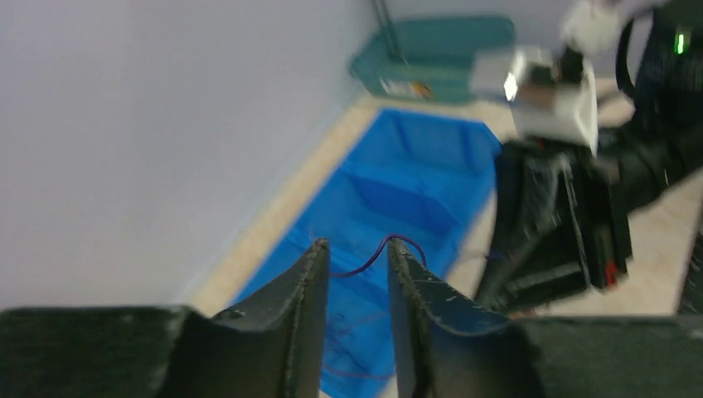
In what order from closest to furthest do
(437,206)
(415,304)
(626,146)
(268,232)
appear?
(415,304)
(626,146)
(437,206)
(268,232)

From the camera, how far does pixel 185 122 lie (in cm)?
65.1

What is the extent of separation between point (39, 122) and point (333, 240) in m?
0.473

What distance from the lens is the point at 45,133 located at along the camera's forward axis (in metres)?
0.508

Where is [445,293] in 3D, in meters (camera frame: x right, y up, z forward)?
(0.022, -0.023, 0.087)

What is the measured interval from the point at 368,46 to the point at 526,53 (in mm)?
813

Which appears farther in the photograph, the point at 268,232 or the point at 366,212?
the point at 268,232

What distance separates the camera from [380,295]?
1.679ft

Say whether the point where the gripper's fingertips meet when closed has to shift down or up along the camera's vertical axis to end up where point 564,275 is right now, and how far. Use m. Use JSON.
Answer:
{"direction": "down", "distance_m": 0.031}

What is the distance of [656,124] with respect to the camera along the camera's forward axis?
0.725 ft

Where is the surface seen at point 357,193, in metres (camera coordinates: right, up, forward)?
(0.001, 0.010, 0.669)

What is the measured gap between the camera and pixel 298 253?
592mm

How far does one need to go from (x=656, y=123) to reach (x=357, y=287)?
1.416ft

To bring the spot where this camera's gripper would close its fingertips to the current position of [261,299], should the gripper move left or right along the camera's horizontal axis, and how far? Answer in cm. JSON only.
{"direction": "left", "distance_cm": 2.2}

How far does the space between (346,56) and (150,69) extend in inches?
18.50

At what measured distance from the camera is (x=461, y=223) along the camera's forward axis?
1.760ft

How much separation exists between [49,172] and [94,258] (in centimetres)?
15.9

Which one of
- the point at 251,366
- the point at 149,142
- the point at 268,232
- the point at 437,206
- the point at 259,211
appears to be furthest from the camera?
the point at 259,211

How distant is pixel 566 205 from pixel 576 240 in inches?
1.05

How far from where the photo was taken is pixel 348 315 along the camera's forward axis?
577mm

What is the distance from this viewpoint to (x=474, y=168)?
2.161ft

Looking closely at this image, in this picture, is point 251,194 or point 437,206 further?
point 251,194

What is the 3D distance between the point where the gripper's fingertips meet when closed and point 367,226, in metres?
0.525

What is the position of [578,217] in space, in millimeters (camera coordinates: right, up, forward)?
(130, -11, 208)

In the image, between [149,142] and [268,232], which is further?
[268,232]

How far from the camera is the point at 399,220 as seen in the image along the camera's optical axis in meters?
0.655

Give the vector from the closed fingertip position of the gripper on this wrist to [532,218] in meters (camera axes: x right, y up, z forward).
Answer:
(0.109, 0.007, 0.072)
